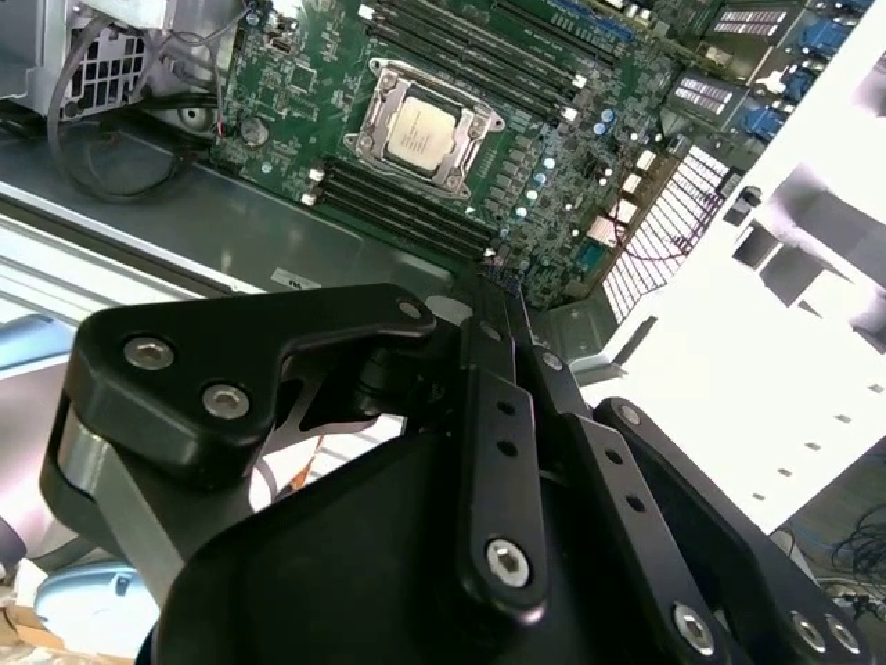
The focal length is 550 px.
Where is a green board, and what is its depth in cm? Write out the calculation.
Location: (551, 65)
Opposite edges: (258, 25), (622, 181)
Span in the image = sqrt((622 - 258)^2 + (181 - 25)^2) = 396 px
Real span ≈ 27.5 cm
Distance = focal length * real span / span in the image = 550 * 27.5 / 396 = 38.2 cm
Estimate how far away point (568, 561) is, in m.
0.078
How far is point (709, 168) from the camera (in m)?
0.310
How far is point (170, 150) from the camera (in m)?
0.412
